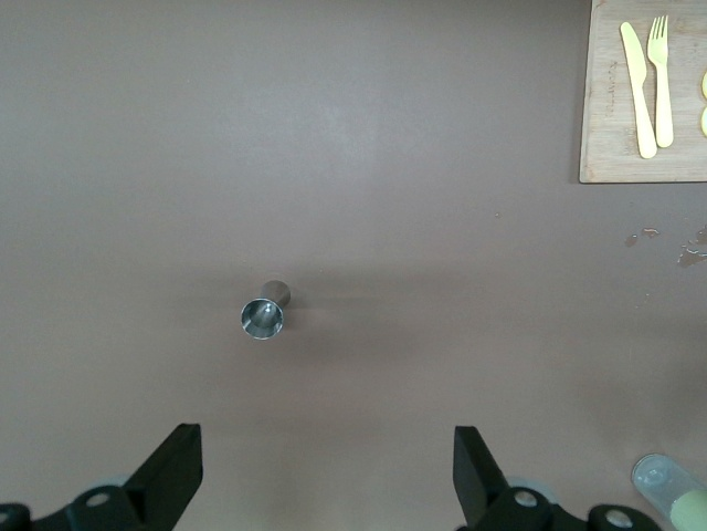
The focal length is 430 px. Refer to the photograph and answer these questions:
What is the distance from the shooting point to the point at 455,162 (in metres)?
0.57

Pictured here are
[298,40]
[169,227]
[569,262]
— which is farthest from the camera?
[569,262]

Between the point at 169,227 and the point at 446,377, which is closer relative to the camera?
the point at 169,227

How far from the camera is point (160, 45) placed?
52.2 centimetres

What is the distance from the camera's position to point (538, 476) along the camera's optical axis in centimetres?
67.6

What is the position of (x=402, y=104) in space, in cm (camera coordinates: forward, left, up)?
(55.3, -5.9, 21.4)

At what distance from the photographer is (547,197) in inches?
23.10

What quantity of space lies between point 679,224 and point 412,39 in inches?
17.91

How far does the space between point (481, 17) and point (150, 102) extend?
43.0 centimetres

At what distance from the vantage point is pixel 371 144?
1.839 ft

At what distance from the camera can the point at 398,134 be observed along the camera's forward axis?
0.56m

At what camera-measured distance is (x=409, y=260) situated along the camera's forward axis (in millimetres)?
595

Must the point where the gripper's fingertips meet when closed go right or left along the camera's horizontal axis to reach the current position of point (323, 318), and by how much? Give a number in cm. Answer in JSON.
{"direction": "left", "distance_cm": 3.8}

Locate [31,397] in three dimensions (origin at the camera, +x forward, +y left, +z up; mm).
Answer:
(602, 462, -181)

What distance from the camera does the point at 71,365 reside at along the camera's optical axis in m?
0.60

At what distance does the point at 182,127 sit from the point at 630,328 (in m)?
0.69

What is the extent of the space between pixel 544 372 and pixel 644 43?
45.7 cm

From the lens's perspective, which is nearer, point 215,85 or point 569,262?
point 215,85

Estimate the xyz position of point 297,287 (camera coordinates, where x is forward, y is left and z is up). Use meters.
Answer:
(0.594, 0.083, -0.023)

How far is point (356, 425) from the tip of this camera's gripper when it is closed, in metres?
0.51

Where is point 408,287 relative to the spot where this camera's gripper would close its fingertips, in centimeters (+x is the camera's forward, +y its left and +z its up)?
(43.8, -8.2, 3.9)

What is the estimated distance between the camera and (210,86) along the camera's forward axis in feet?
1.76

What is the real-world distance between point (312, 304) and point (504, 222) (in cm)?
29.0

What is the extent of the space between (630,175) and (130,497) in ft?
2.15

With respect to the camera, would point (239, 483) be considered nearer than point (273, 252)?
No

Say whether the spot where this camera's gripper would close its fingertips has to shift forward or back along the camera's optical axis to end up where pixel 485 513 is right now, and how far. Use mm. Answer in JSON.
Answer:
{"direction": "back", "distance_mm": 61}

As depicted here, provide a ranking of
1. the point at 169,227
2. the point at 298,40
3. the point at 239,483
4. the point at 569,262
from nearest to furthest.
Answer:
the point at 298,40 → the point at 169,227 → the point at 569,262 → the point at 239,483
